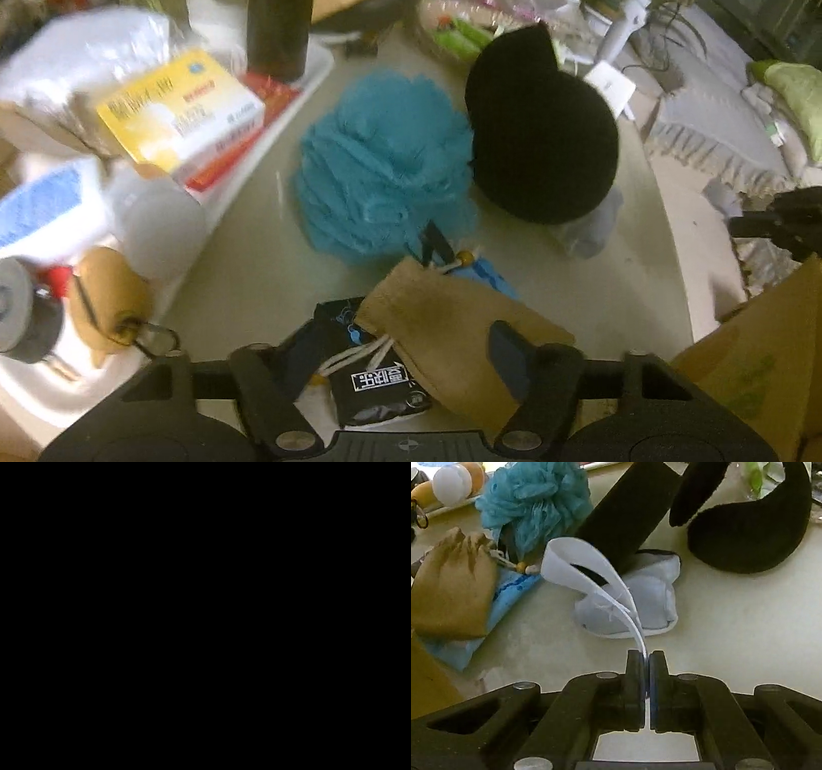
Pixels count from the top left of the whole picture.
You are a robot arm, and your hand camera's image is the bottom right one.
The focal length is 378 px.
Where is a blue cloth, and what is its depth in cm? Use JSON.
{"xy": [500, 602], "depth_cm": 33.1}
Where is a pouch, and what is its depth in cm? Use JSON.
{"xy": [454, 587], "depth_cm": 32.4}
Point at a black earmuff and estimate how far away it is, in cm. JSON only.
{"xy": [751, 507], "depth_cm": 40.8}
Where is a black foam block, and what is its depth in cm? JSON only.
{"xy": [630, 512], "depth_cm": 27.8}
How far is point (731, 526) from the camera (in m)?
0.393
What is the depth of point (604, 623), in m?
0.292
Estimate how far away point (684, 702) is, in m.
0.092
